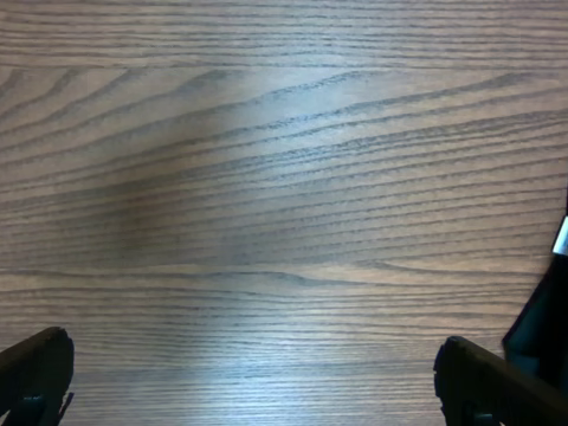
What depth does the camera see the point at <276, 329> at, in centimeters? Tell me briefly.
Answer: The z-distance from the camera to the point at <276, 329> is 25.9 cm.
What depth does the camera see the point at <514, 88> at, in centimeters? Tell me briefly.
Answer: The z-distance from the camera to the point at <514, 88> is 24.9 cm.
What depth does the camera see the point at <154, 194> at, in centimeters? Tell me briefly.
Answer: The z-distance from the camera to the point at <154, 194> is 23.1 cm.
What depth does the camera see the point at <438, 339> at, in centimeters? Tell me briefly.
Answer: The z-distance from the camera to the point at <438, 339> is 27.6 cm.
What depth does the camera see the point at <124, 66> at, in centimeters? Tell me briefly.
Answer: The z-distance from the camera to the point at <124, 66> is 21.6 cm.
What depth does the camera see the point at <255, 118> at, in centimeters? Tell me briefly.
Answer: The z-distance from the camera to the point at <255, 118> is 23.1 cm.
